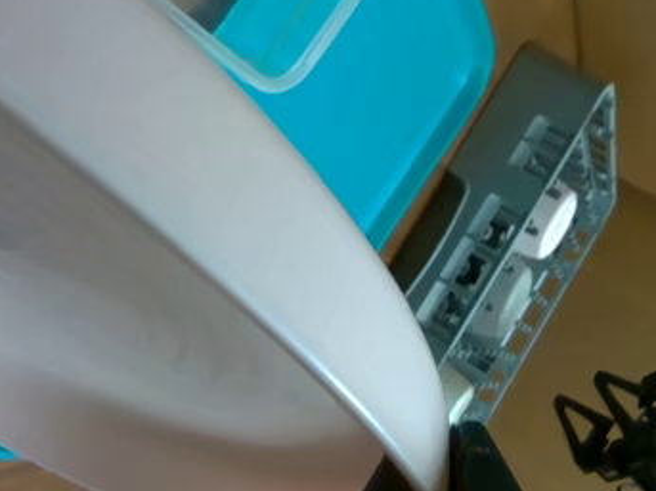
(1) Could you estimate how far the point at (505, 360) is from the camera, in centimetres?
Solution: 99.2 centimetres.
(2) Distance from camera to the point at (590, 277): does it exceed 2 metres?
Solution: No.
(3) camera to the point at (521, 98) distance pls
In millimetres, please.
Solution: 628 millimetres.
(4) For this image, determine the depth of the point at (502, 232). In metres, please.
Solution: 0.620 metres.
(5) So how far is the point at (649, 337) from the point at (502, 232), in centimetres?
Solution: 68.9 centimetres.
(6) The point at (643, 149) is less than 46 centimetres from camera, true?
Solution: No.
